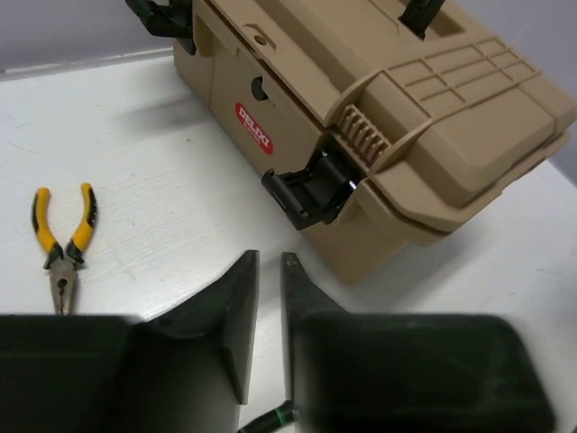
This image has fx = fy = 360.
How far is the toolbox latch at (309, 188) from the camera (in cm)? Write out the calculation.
Actual size: about 7.0 cm
Opposite edges: (283, 209), (349, 158)
Size in the image = sqrt((349 - 283)^2 + (209 - 158)^2) = 83 px
Distance = focal length * actual size / size in the image = 360 * 7.0 / 83 = 30.4 cm
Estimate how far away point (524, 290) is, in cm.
47.7
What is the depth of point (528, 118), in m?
0.285
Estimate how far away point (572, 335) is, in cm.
45.8
